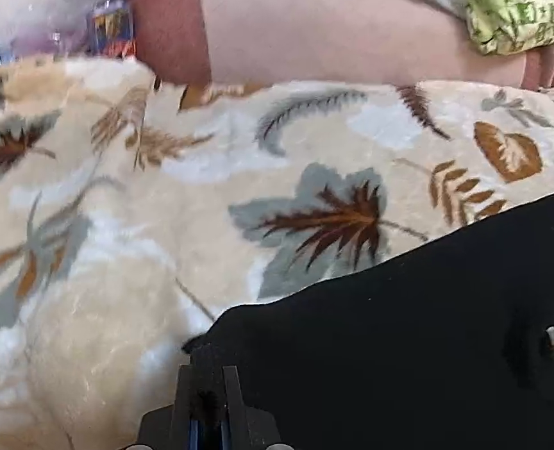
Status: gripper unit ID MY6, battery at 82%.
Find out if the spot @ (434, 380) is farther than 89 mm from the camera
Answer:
Yes.
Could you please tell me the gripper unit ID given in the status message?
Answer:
MY6
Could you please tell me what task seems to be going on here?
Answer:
Handling a black garment or cloth
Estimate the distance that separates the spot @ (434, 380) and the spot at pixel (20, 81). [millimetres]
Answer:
About 520 mm, straight-line.
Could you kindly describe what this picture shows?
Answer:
A gripper is at the bottom edge by a piece of black fabric lying on a soft, patterned cover, with a pinkish-brown surface and a few colourful items behind.
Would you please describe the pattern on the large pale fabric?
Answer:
It has leaves and fern-like sprigs in brown, rust and grey-green on a cream background.
